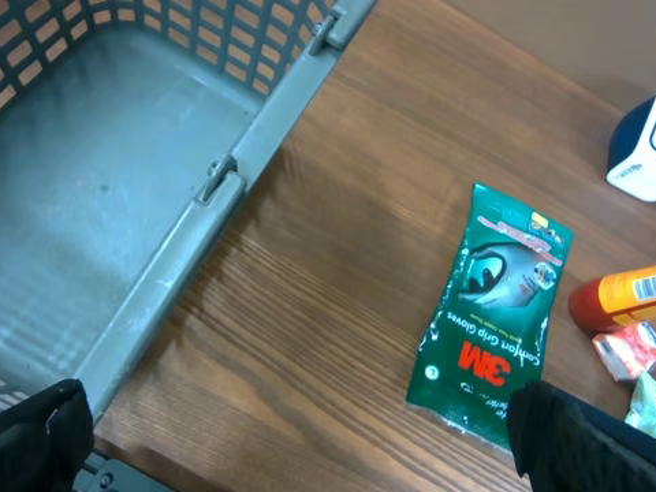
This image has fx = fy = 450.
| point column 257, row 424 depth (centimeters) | 40.5 |
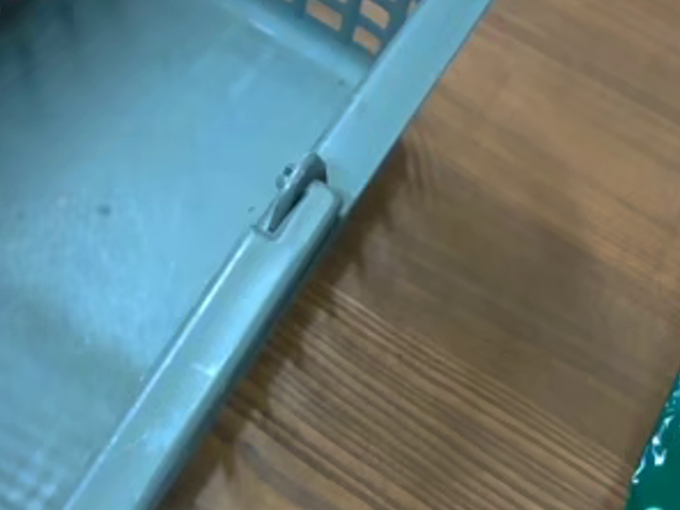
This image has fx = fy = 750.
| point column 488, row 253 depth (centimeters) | 49.3 |
